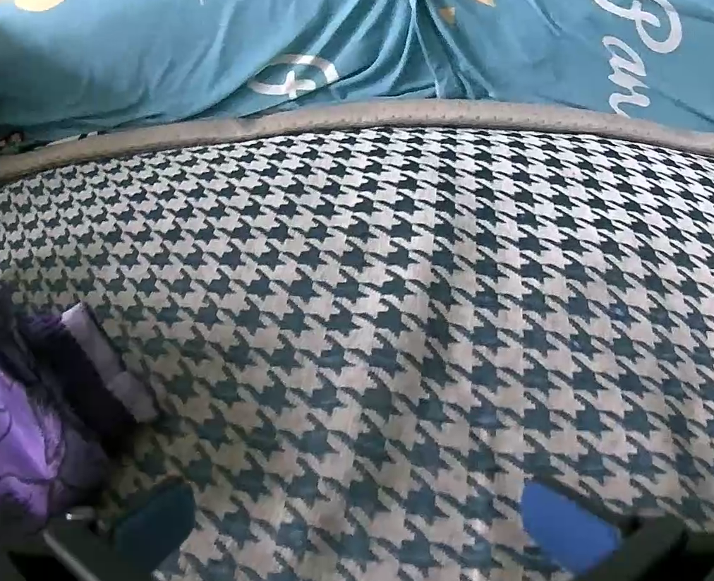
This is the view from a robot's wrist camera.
distance from camera to the houndstooth mat at column 425, row 311 - 262 mm
the houndstooth mat at column 425, row 311 to the blue blanket at column 283, row 36 dist - 275 mm
d(the spot at pixel column 346, row 387, the spot at pixel column 344, row 219) - 118 mm
closer to camera (the blue blanket at column 283, row 36 vs the spot at pixel column 609, row 389) - the spot at pixel column 609, row 389
the spot at pixel column 446, row 570 depth estimate - 176 mm
the spot at pixel column 344, row 219 distance to camera - 316 mm
depth to the spot at pixel column 552, row 136 - 373 mm
